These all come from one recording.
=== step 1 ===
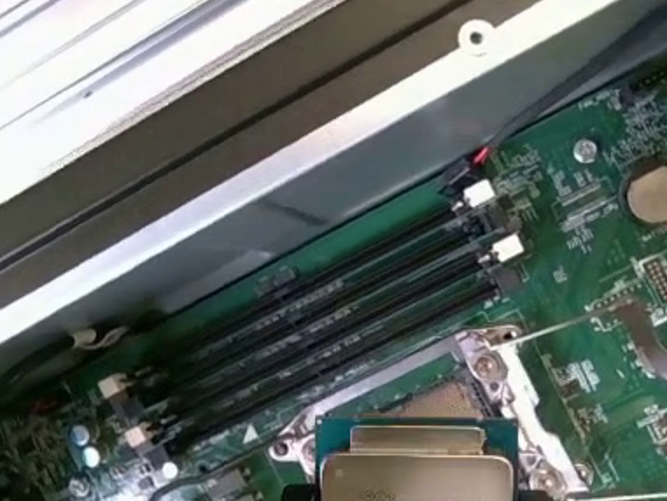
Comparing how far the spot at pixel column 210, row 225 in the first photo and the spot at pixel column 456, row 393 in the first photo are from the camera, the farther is the spot at pixel column 456, row 393 in the first photo.
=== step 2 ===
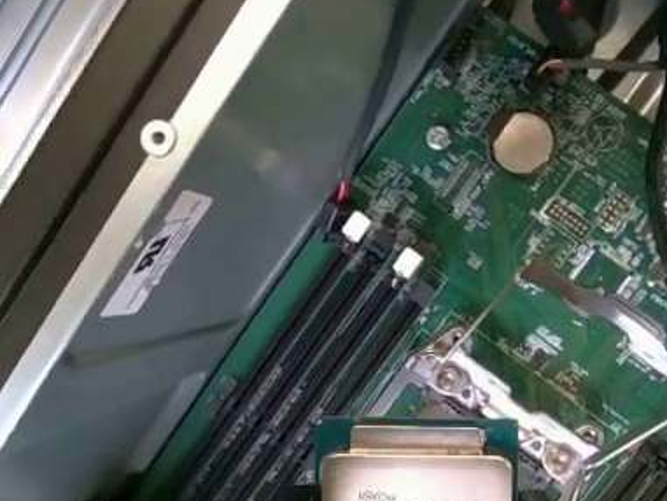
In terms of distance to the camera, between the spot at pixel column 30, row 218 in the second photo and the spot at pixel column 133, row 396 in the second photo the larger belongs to the spot at pixel column 133, row 396 in the second photo.
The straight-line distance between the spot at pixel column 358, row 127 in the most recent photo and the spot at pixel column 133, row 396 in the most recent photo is 10 centimeters.
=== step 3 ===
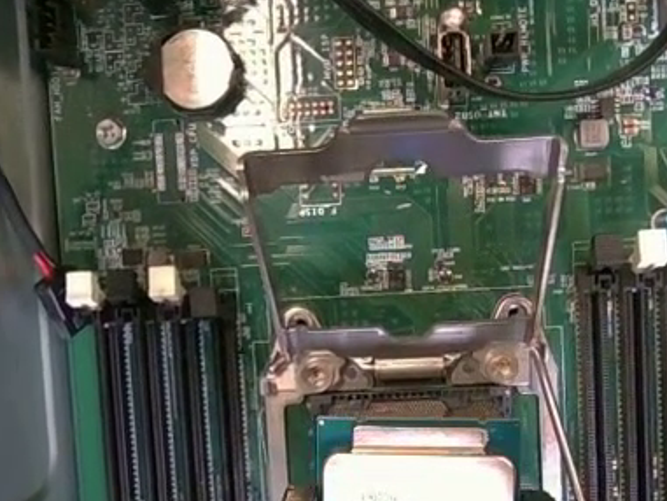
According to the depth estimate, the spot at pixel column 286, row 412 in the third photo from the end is 26 centimeters from the camera.
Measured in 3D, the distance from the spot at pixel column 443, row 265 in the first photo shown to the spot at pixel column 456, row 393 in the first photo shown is 5 centimeters.
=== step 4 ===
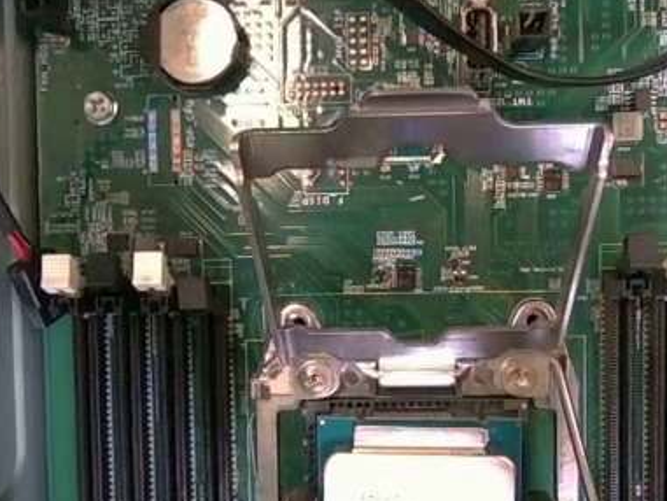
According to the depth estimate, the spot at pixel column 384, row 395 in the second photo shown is 24 centimeters from the camera.
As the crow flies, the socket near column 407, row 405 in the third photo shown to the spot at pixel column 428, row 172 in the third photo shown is 6 centimeters.
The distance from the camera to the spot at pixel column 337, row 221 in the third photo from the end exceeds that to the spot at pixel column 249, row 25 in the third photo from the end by 14 centimeters.
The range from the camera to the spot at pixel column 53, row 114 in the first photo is 30 centimeters.
